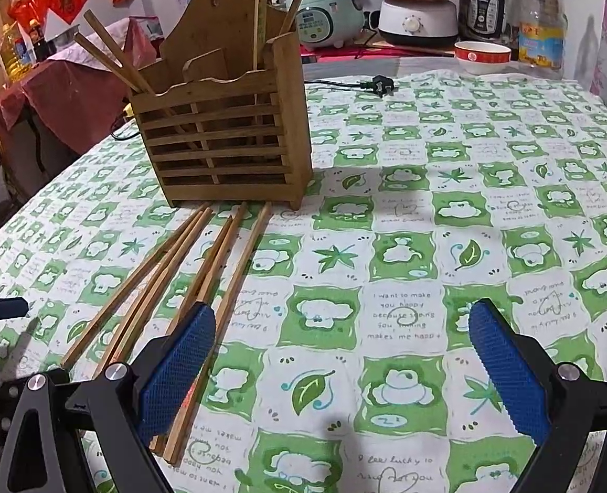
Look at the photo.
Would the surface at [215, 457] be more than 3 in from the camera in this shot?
yes

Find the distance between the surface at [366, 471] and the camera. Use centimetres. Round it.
12 cm

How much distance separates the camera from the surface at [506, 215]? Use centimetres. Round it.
21 cm

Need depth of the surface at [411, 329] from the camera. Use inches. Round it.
7 in

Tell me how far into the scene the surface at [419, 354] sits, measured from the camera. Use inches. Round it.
6 in

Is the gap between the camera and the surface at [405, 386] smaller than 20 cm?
yes

